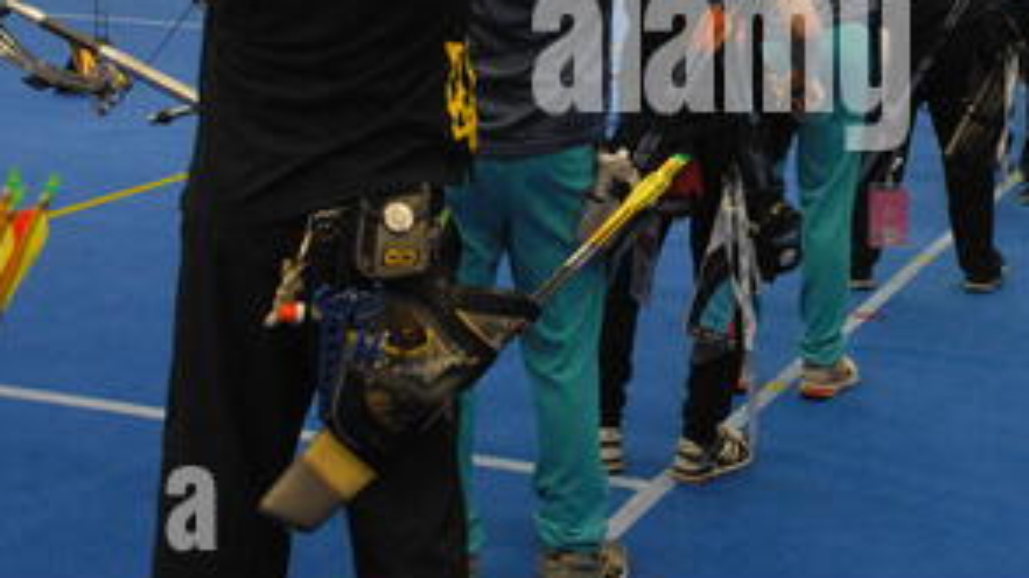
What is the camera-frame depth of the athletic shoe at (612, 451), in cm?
389.0
